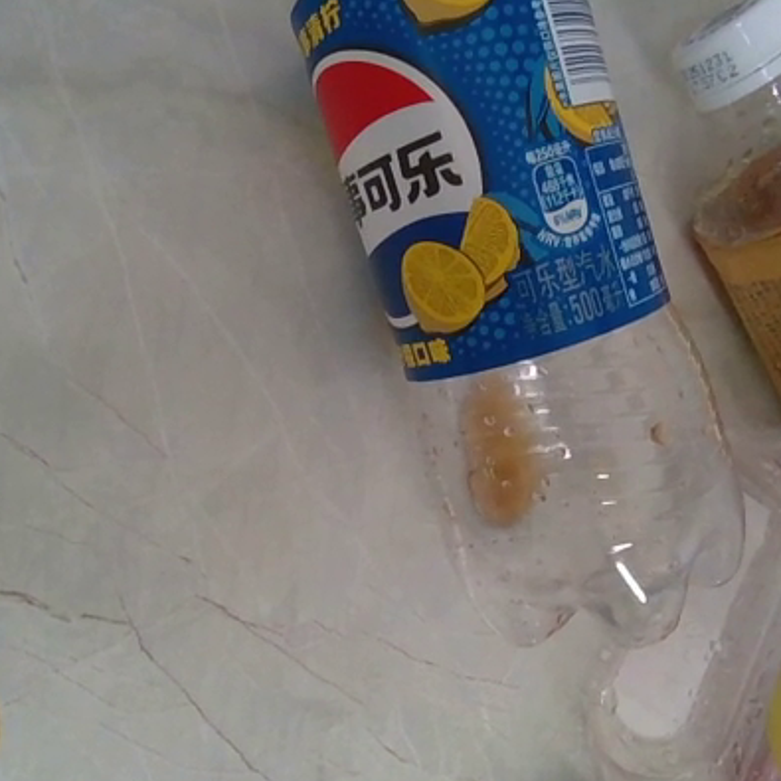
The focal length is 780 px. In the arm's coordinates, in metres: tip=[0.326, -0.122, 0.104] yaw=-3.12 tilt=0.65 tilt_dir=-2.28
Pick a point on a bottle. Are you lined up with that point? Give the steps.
Bottle: at (449, 42)
Going straight down, the gripper lands at: (199, 571)
Offset right in the image: about 0.028 m
Offset up in the image: about 0.096 m
Image right, in the arm's axes = (cos(yaw), sin(yaw)) = (cos(-3.12), sin(-3.12)) = (-1.000, -0.022)
Image up, in the arm's axes = (-sin(yaw), cos(yaw)) = (0.022, -1.000)
Move = offset right * image right + offset up * image up = 0.028 * (-1.000, -0.022) + 0.096 * (0.022, -1.000) = (-0.026, -0.097) m
Goal = tip + move = (0.326, -0.122) + (-0.026, -0.097) = (0.300, -0.219) m
Distance to move = sqrt((-0.026)^2 + (-0.097)^2) = 0.100 m
Lined up (within 0.02 m)? 0.100 >= 0.02, so no
